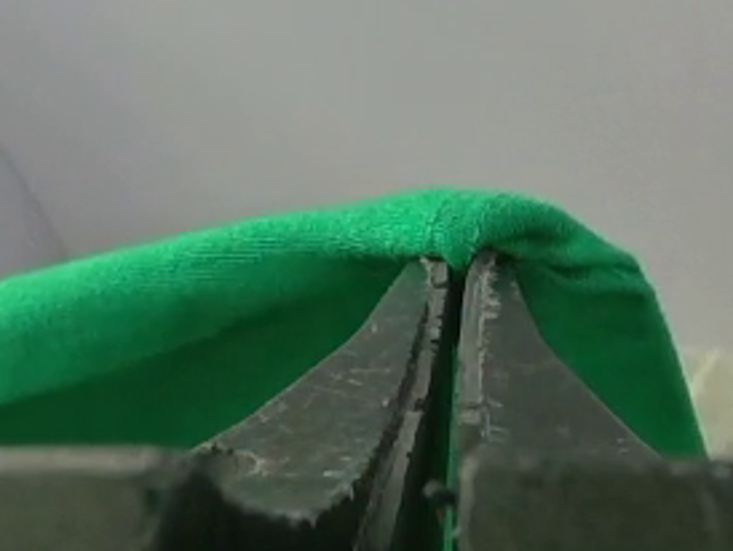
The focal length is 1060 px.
pixel x=581, y=266 observed depth (mm): 150
distance pixel x=699, y=22 to pixel x=373, y=389 (mm): 614
farther target (pixel x=699, y=22, pixel x=640, y=316): pixel x=699, y=22
pixel x=204, y=279 depth estimate (mm): 158
measured depth of pixel x=373, y=389 (mm): 95
farther from lens, pixel x=220, y=308 or pixel x=365, y=461: pixel x=220, y=308
pixel x=365, y=461 to pixel x=581, y=266 dist (mm): 79
